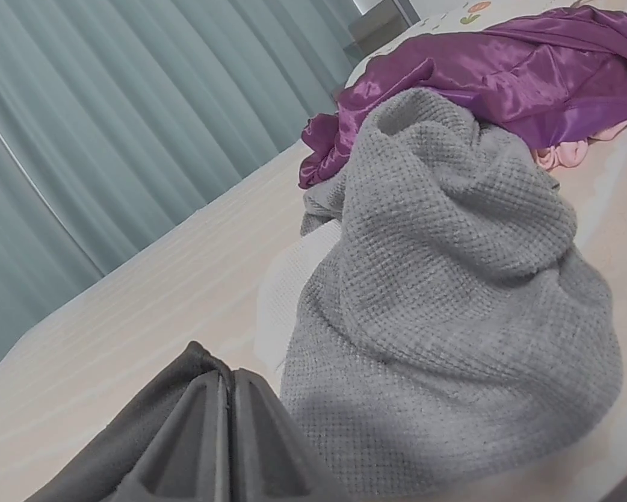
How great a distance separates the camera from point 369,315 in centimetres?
12.7

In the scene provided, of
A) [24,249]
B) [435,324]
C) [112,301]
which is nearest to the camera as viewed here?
[435,324]

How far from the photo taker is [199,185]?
4.187 ft

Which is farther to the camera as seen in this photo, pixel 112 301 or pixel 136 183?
pixel 136 183

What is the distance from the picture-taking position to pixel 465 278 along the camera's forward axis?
0.435ft

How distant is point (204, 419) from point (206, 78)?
4.526 feet

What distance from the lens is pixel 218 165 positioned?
1.279m

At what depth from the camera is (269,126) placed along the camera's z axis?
130.6cm

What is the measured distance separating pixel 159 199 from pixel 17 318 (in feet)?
3.485

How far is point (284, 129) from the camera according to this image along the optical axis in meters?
1.336

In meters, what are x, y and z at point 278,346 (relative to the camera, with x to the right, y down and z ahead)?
(-0.021, 0.063, 0.205)

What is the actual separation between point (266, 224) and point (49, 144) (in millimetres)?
1225

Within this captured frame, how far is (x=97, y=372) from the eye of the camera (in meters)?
0.335

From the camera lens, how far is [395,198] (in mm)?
125

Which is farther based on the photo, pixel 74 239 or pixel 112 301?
pixel 74 239

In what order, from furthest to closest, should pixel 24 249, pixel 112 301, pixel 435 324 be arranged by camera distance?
pixel 24 249 > pixel 112 301 > pixel 435 324

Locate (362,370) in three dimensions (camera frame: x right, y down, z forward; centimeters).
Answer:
(2.2, 5.0, 13.2)

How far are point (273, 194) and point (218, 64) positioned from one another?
2.999 ft

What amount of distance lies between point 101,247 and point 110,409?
1.224 metres

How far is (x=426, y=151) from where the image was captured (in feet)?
0.466

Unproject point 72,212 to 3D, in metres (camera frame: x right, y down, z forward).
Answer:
(-1.060, -0.153, 1.104)

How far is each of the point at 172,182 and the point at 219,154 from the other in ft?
0.789

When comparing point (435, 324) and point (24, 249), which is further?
point (24, 249)
